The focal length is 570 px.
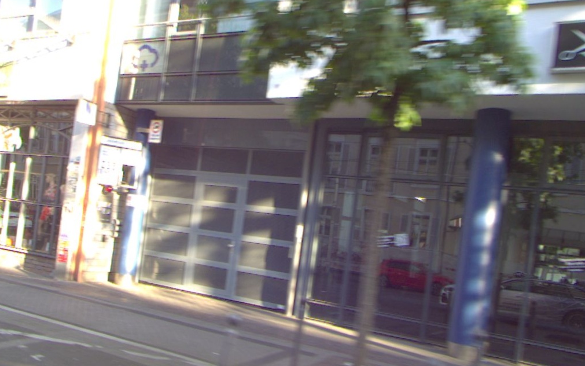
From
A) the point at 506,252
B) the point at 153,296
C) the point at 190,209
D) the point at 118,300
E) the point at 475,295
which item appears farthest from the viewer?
the point at 190,209

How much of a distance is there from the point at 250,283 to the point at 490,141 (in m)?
4.96

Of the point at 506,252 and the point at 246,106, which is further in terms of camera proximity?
the point at 506,252

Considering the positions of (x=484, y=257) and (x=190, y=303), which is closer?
(x=484, y=257)

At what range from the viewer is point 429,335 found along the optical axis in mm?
9534

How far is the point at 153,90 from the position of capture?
36.7 feet

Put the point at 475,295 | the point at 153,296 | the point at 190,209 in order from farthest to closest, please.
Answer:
the point at 190,209, the point at 153,296, the point at 475,295

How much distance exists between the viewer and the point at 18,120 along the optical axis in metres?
12.7

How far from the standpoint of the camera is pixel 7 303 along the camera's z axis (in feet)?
26.9

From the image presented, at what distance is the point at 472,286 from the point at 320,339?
2330 millimetres

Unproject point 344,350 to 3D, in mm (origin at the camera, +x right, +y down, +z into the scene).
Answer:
(737, 2300, 8159)

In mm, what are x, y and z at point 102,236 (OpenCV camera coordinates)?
(-3951, 1066, 11476)

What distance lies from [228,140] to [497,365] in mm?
6267

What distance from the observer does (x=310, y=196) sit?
1064 cm

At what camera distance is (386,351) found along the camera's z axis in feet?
27.7

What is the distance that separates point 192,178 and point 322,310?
3.79 m

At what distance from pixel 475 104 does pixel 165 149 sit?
9.73 m

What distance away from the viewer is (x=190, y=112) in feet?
37.9

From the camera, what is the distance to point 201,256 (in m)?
11.6

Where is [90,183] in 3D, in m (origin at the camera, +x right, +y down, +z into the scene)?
(-4.07, 0.01, 11.17)

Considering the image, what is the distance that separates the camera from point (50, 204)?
12.5 meters

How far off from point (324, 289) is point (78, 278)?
4907 millimetres
